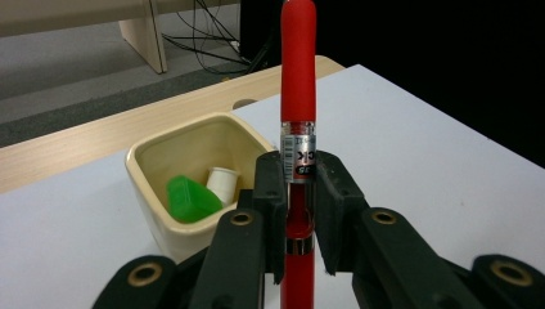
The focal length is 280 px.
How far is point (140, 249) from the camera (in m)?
0.244
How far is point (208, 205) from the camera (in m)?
0.159
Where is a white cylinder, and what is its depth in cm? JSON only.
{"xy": [223, 184], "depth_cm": 21.8}
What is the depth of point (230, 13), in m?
2.441
